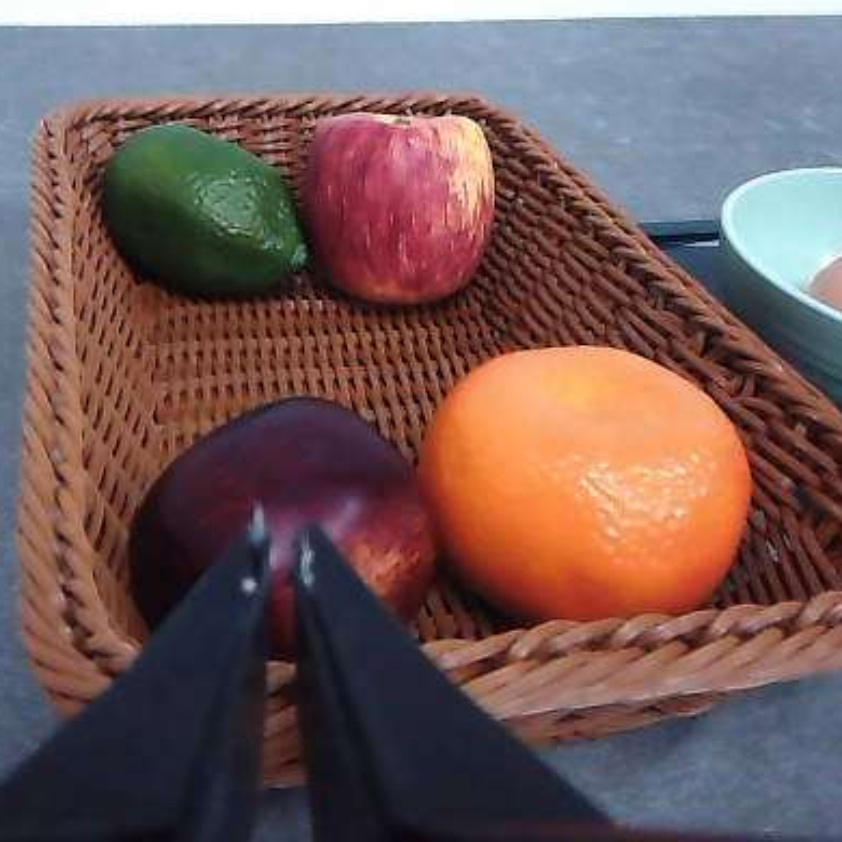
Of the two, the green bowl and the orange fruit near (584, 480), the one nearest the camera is the orange fruit.
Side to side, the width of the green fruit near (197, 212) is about 8.1cm.
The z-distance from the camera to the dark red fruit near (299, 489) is 20.2cm.
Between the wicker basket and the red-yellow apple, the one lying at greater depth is the red-yellow apple.
